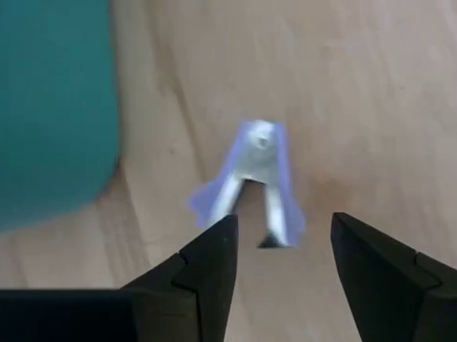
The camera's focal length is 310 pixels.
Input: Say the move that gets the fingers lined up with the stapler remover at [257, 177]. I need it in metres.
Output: 0.010 metres left, then 0.007 metres up.
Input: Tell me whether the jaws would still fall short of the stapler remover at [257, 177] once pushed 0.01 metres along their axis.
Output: Yep.
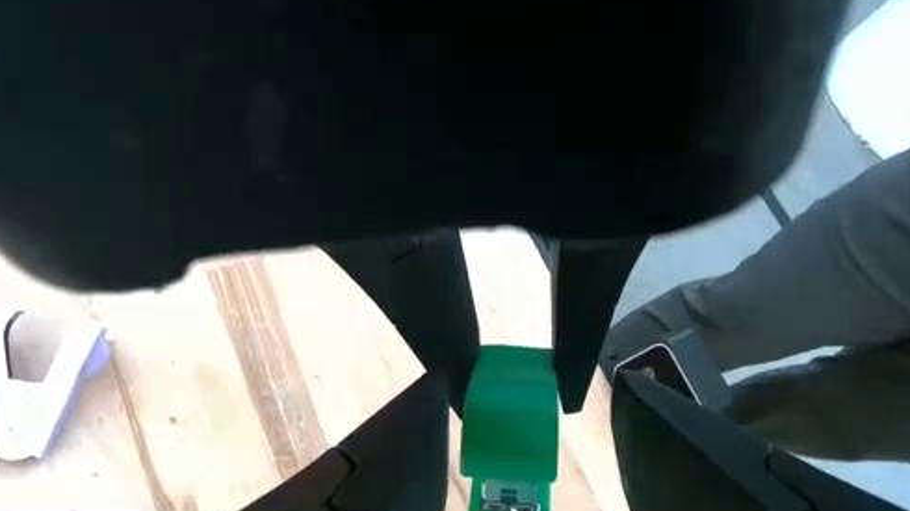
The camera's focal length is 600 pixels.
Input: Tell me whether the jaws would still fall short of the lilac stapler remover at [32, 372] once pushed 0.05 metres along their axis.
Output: Yep.
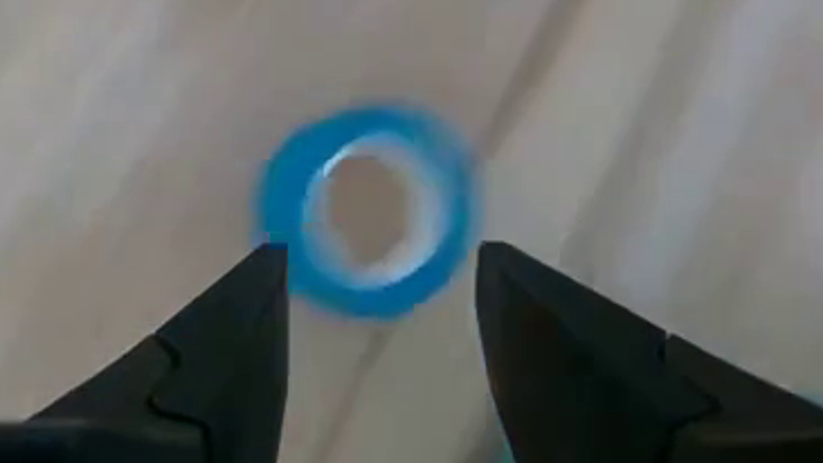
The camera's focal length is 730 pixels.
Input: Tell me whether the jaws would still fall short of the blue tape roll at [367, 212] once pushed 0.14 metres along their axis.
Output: Nope.
